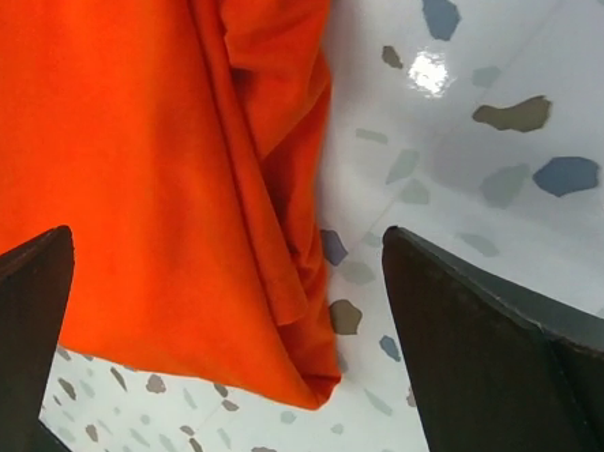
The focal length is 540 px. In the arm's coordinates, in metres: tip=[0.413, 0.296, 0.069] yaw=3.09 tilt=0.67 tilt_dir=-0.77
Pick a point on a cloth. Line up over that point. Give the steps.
Cloth: at (86, 51)
Where the gripper would land: (272, 197)
Error right in the image ~ -0.070 m
Error up in the image ~ 0.039 m
Image right, in the arm's axes = (cos(yaw), sin(yaw)) = (cos(3.09), sin(3.09)) = (-0.999, 0.052)
Image up, in the arm's axes = (-sin(yaw), cos(yaw)) = (-0.052, -0.999)
Move = error right * image right + error up * image up = -0.070 * (-0.999, 0.052) + 0.039 * (-0.052, -0.999) = (0.068, -0.043) m
Target = tip + move = (0.413, 0.296) + (0.068, -0.043) = (0.481, 0.253) m
Distance to move = sqrt(0.068**2 + (-0.043)**2) = 0.080 m
Lined up before the move (within 0.02 m)? 0.080 >= 0.02, so no
